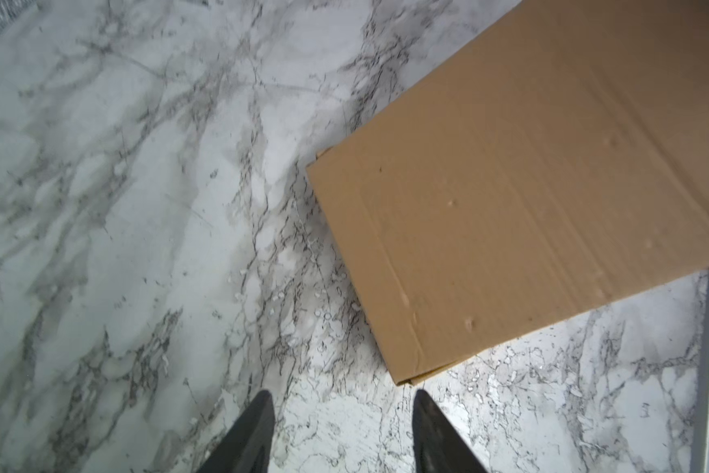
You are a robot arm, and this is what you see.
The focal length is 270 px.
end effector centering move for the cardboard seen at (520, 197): Right by 4 inches, then up by 2 inches.
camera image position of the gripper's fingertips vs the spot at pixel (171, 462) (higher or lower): Higher.
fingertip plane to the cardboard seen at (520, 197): 3 inches.
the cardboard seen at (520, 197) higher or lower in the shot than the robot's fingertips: Higher.
